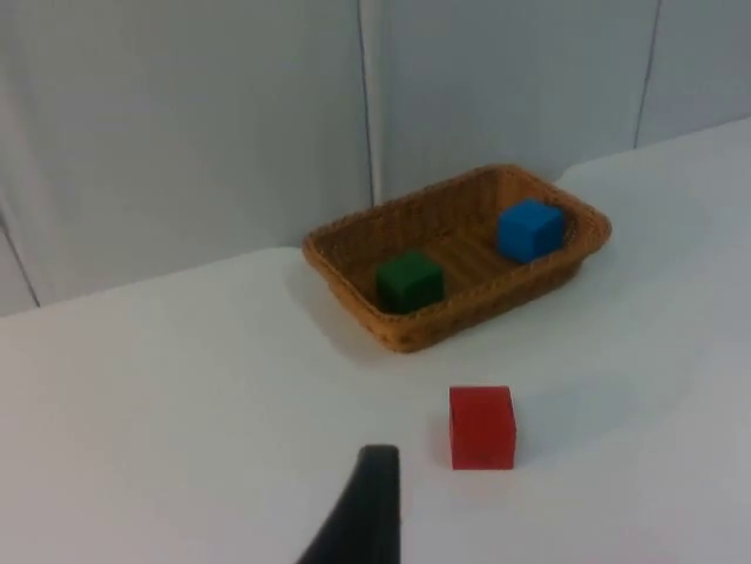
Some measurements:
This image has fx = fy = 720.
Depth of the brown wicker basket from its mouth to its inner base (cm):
5.4
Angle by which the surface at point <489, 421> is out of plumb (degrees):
86
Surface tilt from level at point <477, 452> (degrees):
87
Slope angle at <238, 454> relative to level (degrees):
0
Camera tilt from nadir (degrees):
54
